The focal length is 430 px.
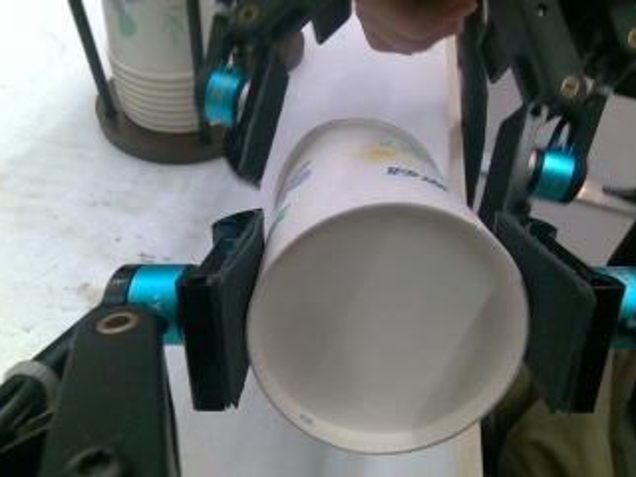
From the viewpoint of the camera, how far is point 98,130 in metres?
0.289

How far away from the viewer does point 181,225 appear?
24.6 cm

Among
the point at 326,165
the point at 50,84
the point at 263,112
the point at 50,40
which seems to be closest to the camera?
the point at 326,165

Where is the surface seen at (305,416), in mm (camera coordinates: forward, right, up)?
(85, -2, -35)

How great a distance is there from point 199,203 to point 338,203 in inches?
7.66

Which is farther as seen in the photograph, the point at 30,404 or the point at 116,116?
the point at 116,116

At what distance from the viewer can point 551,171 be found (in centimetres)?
12.0

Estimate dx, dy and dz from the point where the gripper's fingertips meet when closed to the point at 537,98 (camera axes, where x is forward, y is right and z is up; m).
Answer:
(0.006, 0.047, 0.047)

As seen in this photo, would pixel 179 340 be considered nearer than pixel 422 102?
Yes

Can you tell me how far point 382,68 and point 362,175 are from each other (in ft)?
1.058

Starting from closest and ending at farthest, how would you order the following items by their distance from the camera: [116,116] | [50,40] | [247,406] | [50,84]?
[247,406], [116,116], [50,84], [50,40]

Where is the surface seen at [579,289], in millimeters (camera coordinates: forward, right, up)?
(70, 44, -9)

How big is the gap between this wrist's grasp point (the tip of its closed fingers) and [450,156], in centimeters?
22.2

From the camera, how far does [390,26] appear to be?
0.567ft

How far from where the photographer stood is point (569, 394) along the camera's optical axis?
0.074 metres

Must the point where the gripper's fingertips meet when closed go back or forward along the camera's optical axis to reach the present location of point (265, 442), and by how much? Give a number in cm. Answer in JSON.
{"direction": "forward", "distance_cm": 6.7}

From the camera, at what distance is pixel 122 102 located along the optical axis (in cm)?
27.2

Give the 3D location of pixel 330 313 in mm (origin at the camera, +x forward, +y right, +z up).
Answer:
(81, 3, -14)

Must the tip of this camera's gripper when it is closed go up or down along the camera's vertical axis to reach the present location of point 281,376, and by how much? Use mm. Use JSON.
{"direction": "down", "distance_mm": 19}

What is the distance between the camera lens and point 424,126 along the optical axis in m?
0.328

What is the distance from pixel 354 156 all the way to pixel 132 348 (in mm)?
61

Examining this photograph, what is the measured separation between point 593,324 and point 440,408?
33mm

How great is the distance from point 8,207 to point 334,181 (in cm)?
23.0

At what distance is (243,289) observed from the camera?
86 mm

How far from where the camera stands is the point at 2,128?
0.921 ft

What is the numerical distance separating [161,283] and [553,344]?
0.074 meters

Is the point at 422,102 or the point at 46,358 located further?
the point at 422,102
